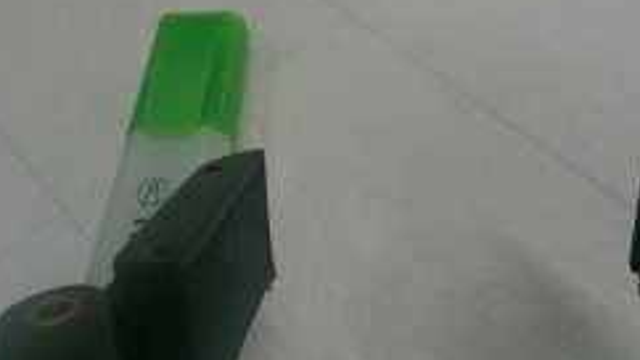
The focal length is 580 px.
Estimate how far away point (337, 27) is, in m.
0.17
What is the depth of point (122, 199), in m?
0.12
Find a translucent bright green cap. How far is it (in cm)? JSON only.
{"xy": [189, 99], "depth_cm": 13.8}
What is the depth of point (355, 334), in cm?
12.2
